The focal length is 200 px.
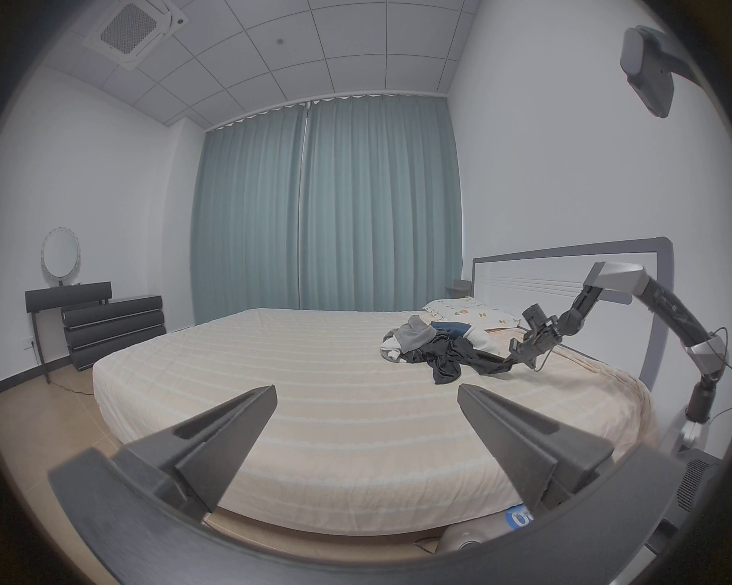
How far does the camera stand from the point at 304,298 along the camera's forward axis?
80.78 inches

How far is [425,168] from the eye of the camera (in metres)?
1.829

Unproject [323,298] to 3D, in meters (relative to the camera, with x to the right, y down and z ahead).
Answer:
(-0.437, 0.066, 2.038)

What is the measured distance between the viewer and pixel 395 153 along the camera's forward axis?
1.826 m

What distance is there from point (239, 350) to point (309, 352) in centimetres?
31.3

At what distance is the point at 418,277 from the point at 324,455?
182.8 cm

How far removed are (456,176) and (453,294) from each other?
126.3 cm

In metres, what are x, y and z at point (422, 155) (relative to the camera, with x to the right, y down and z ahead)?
(0.610, -1.457, 1.813)

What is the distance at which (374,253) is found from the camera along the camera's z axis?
76.98 inches

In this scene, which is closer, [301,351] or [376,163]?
[301,351]

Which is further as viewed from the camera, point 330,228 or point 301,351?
point 330,228

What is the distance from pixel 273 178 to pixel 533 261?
2.481m

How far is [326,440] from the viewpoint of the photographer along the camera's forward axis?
33.8 centimetres

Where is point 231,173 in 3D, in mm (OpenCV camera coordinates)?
(-1678, -1484, 1953)

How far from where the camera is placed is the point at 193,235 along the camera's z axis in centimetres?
206.4

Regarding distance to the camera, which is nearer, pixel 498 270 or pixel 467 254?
pixel 498 270

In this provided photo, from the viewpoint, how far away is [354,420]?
403mm

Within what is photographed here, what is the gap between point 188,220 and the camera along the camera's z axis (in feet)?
6.483

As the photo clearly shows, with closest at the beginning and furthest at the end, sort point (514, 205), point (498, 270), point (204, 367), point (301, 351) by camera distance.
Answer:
point (204, 367) → point (301, 351) → point (514, 205) → point (498, 270)

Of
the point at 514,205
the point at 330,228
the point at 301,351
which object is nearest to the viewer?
the point at 301,351

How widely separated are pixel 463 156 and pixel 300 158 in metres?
1.728

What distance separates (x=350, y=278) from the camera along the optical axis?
1.996m

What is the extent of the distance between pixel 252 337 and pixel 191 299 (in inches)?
84.33
